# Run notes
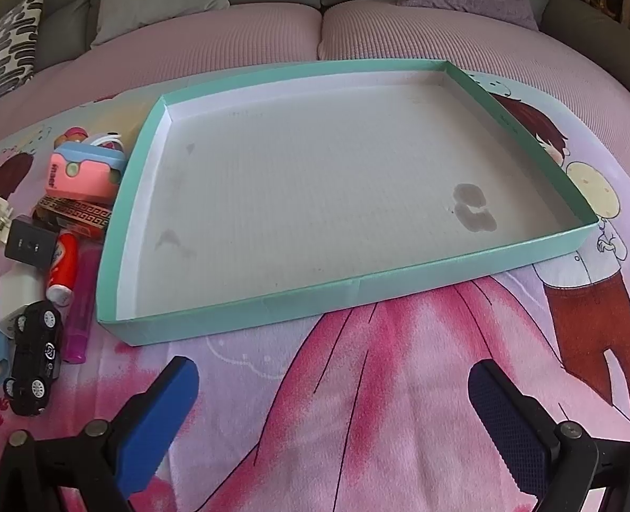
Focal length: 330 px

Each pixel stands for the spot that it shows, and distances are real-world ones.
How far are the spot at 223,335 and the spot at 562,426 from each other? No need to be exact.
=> 147 mm.
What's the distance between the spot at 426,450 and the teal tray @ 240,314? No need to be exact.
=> 102 mm.
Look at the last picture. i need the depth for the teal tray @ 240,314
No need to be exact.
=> 139 mm.
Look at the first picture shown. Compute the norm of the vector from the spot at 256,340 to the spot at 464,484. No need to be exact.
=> 120 mm.
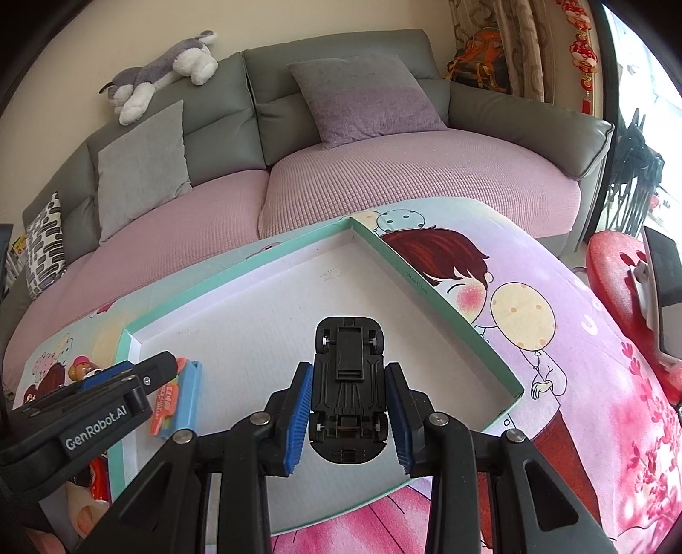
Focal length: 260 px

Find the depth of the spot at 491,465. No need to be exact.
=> 60 mm.
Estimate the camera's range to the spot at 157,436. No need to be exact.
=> 138 mm.
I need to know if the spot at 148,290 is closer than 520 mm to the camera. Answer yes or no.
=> Yes.
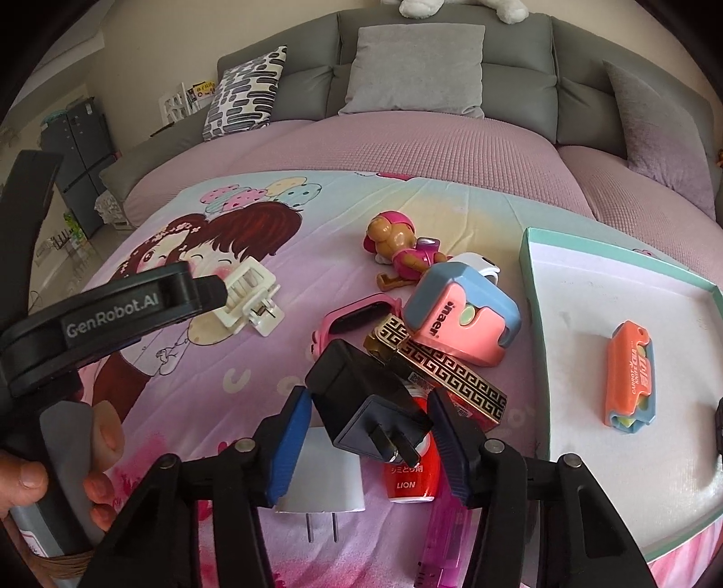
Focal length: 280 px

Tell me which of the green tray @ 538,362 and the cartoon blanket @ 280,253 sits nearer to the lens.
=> The green tray.
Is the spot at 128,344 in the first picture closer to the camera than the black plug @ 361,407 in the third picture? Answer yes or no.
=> No.
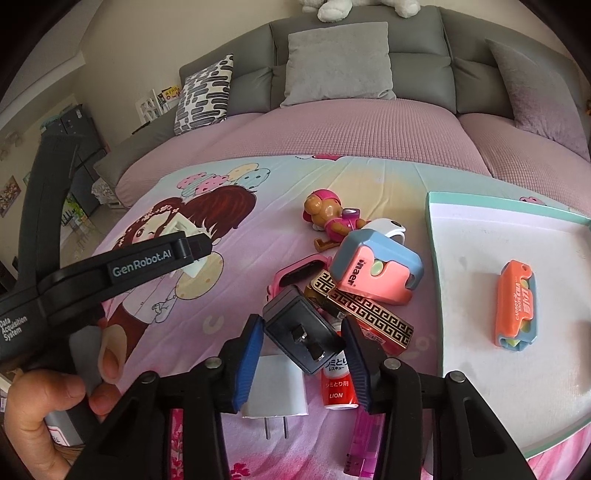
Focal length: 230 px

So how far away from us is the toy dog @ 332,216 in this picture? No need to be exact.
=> 209 mm.
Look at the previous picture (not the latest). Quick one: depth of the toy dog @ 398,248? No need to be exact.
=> 192 mm.
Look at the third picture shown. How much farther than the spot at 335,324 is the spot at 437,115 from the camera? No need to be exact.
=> 361 mm.
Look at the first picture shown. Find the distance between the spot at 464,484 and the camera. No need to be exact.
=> 105 mm.
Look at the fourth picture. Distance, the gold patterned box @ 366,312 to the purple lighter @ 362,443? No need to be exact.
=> 86 mm.
